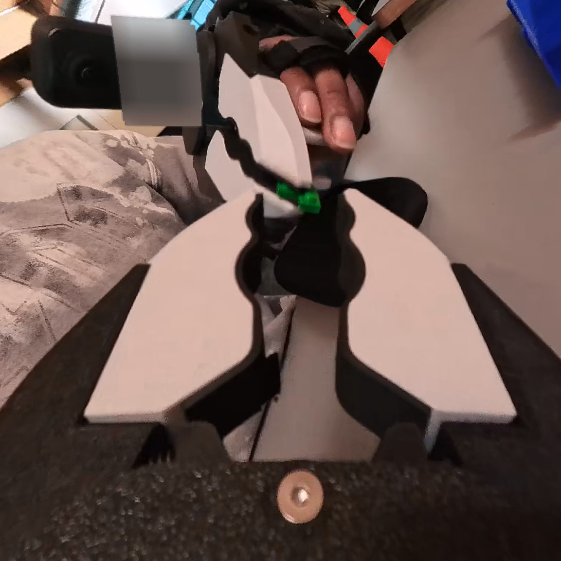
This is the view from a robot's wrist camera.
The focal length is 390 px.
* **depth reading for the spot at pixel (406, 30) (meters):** 0.670
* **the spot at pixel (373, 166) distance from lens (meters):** 0.414
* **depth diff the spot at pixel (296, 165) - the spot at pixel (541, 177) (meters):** -0.078
